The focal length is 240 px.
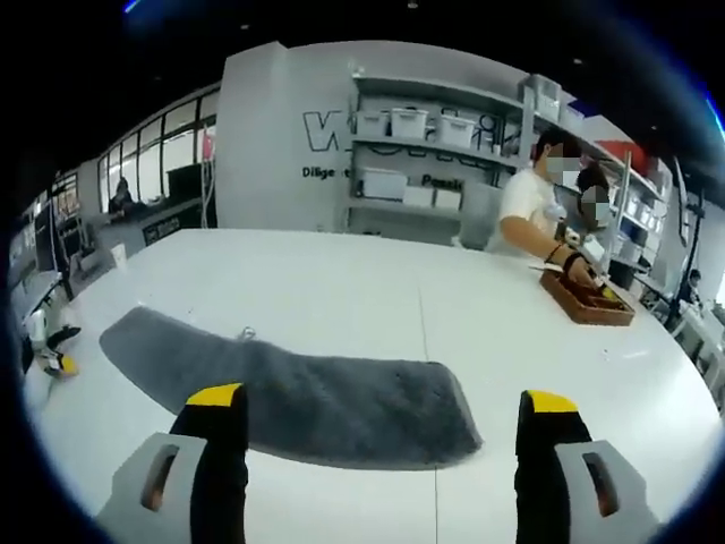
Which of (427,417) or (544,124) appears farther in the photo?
(544,124)

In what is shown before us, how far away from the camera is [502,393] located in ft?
0.999

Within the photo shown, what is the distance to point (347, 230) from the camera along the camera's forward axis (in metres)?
2.529

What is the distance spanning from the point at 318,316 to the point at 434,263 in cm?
43.2

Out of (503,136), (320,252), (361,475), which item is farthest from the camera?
(503,136)

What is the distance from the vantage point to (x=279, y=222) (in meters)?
2.566

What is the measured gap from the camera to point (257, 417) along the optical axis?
23.8 centimetres

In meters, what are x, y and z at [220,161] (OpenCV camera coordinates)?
(-1.838, -1.443, 2.130)

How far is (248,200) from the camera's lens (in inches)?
94.98

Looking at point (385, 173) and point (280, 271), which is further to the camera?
point (385, 173)

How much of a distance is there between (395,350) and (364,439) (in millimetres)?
174

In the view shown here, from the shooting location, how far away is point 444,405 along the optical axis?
0.920ft

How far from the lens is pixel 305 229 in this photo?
2.611m

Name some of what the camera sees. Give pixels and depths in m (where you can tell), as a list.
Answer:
- small tag (244, 334): 0.380 m
- wooden tray (585, 296)

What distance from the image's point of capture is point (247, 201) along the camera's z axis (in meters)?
2.419

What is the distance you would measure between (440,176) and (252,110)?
7.386 ft

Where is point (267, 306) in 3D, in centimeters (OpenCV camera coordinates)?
(-22.6, 4.9, 46.7)

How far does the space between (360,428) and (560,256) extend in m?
0.773
